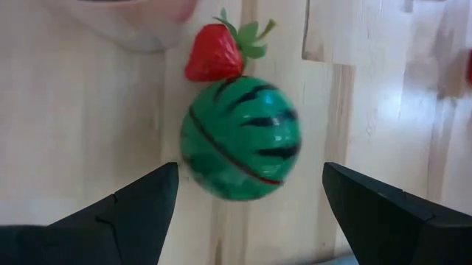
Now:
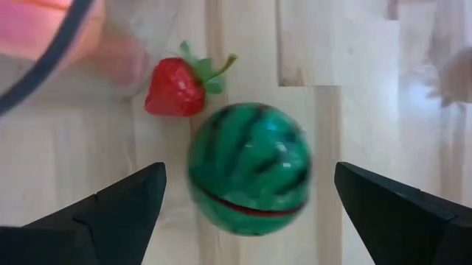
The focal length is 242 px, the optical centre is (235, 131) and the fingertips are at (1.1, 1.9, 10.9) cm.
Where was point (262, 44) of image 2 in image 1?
[293, 16]
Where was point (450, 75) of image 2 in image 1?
[448, 70]
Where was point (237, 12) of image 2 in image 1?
out of view
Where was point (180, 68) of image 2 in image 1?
[223, 35]
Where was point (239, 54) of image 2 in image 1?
[276, 21]
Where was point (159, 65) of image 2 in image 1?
[204, 29]
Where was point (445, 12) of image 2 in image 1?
[452, 11]
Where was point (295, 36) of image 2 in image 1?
[321, 13]
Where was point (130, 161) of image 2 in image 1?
[157, 114]
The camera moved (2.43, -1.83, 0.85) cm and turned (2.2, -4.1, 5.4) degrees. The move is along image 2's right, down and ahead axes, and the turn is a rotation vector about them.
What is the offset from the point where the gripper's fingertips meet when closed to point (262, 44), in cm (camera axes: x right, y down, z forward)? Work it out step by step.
Match in image 1: (293, 16)
Lens distortion: small
With the camera's turn undone = (293, 16) rotated by (-2.2, 4.1, -5.4) degrees = (300, 19)
Shift in x = 300 - 262 = 38 px
Pixels from centre = 300 - 235 = 65 px
Depth = (focal length · move right - pixels from centre · move ahead) / shift = (242 · 2.43 - 65 · 0.85) / 38 = (588.06 - 55.25) / 38 = 532.81 / 38 = 14.0 cm
Right of the camera = (x - centre x) · depth / focal length = (262 - 235) · 14.0 / 242 = 1.6 cm
Down from the camera = (y - centre y) · depth / focal length = (44 - 131) · 14.0 / 242 = -5.0 cm
Offset = (right, down, depth) - fingertips = (1.6, -5.0, 14.0) - (1.1, 1.9, 10.9) = (0.5, -6.9, 3.1) cm
If I closed now, would that point be between the fingertips? no
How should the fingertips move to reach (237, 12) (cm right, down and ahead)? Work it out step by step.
Match in image 1: out of view, so can't triangulate
Estimated depth ≈ 14.5 cm
Right of the camera = (x - centre x) · depth / focal length = (237 - 235) · 14.5 / 242 = 0.1 cm
Down from the camera = (y - centre y) · depth / focal length = (12 - 131) · 14.5 / 242 = -7.1 cm
Offset = (right, down, depth) - fingertips = (0.1, -7.1, 14.5) - (1.1, 1.9, 10.9) = (-1.0, -9.0, 3.6) cm
If I closed now, would that point be between the fingertips? no
